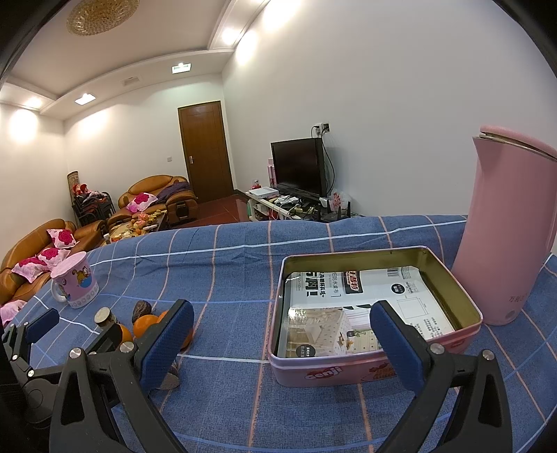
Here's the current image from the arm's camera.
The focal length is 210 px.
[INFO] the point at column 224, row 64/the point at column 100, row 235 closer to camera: The point at column 100, row 235.
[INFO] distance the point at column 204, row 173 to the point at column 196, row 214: 1.29 meters.
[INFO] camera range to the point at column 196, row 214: 3.20 meters.
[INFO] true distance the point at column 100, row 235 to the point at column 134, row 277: 3.19 meters.
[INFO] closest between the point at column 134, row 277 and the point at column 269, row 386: The point at column 269, row 386.
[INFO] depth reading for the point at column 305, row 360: 0.14 meters.
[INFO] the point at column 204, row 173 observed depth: 4.04 meters.
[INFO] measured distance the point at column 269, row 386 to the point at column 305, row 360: 0.06 meters.
